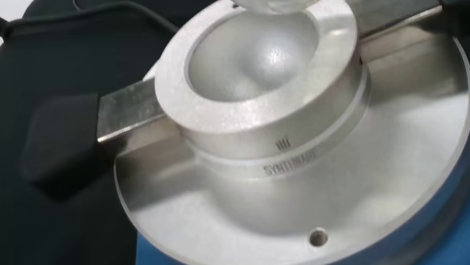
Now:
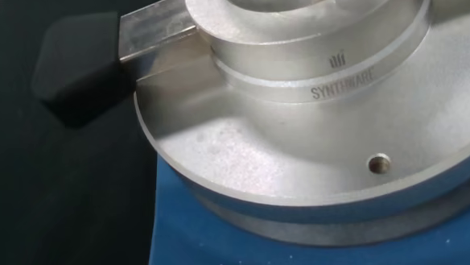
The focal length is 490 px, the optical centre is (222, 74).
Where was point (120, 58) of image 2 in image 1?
[98, 139]
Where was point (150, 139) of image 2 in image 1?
[126, 211]
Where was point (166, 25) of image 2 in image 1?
[139, 109]
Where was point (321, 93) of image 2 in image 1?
[272, 170]
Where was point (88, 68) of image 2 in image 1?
[70, 149]
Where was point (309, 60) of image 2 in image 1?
[259, 143]
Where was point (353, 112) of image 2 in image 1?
[300, 187]
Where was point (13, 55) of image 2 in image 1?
[12, 110]
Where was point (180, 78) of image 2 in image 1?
[155, 151]
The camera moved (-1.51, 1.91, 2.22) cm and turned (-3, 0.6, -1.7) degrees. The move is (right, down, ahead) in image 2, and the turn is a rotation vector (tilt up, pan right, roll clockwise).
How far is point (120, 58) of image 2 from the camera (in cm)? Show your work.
Match in image 1: (98, 139)
Lens distortion: small
With the camera's turn undone = (98, 139) rotated by (3, -0.6, 1.7) degrees = (92, 109)
Shift in y = 109 - 58 = 51 px
Pixels from centre = 109 - 74 = 35 px
Depth = (focal length * move down - pixels from centre * move ahead) / shift = (490 * 1.91 - 35 * 2.22) / 51 = (935.9 - 77.7) / 51 = 858.2 / 51 = 16.8 cm
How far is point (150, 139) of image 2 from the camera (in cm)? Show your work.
Match in image 1: (126, 211)
Lens distortion: small
With the camera's turn undone = (126, 211) rotated by (3, -0.6, 1.7) degrees = (118, 181)
Shift in y = 181 - 139 = 42 px
Pixels from centre = 181 - 74 = 107 px
Depth = (focal length * move down - pixels from centre * move ahead) / shift = (490 * 1.91 - 107 * 2.22) / 42 = (935.9 - 237.54) / 42 = 698.36 / 42 = 16.6 cm
